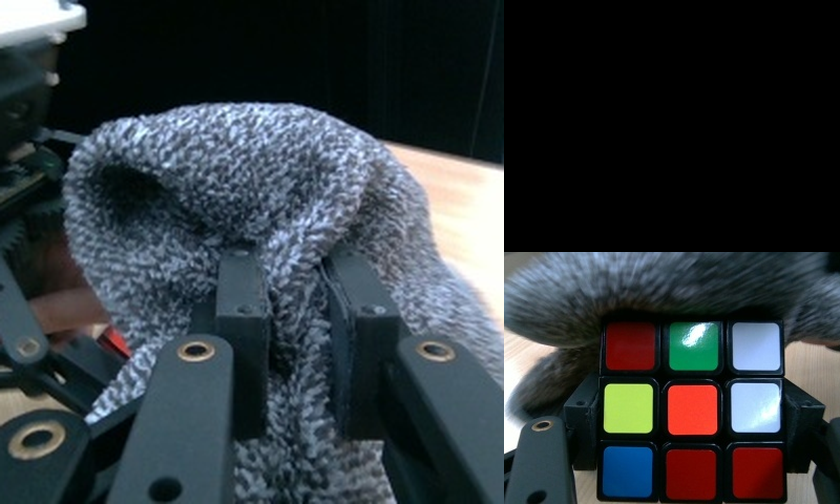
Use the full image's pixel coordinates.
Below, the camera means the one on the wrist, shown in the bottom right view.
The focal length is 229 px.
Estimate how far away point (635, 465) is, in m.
0.078
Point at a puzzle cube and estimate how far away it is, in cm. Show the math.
Location: (693, 409)
Edges: (602, 410), (783, 410)
Apparent span = 783 - 602 = 181 px
Physical span ≈ 6.2 cm
Distance from the camera = focal length * physical span / apparent span = 229 * 6.2 / 181 = 7.8 cm
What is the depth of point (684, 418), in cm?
7.8
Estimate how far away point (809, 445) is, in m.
0.075
